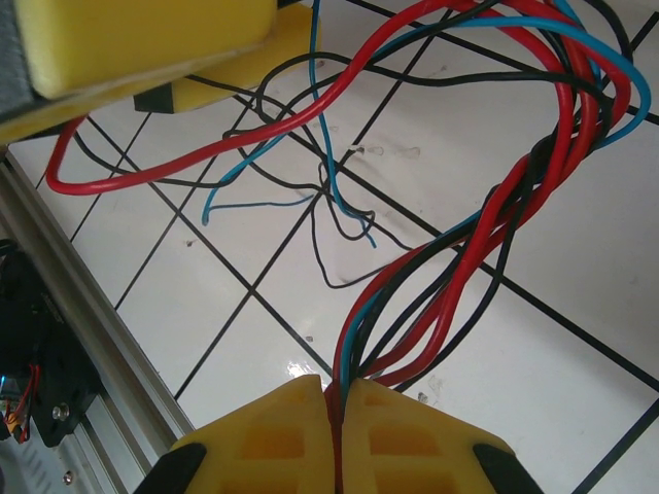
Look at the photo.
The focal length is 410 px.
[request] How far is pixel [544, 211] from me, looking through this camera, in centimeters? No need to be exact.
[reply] about 20 centimeters
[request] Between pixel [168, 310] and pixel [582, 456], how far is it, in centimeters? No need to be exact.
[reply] about 27 centimeters
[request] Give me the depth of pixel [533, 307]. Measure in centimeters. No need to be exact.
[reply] about 20 centimeters
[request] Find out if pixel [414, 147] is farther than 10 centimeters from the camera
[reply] yes
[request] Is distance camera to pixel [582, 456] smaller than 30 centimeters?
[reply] yes
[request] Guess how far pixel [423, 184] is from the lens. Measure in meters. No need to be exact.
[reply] about 0.23 meters
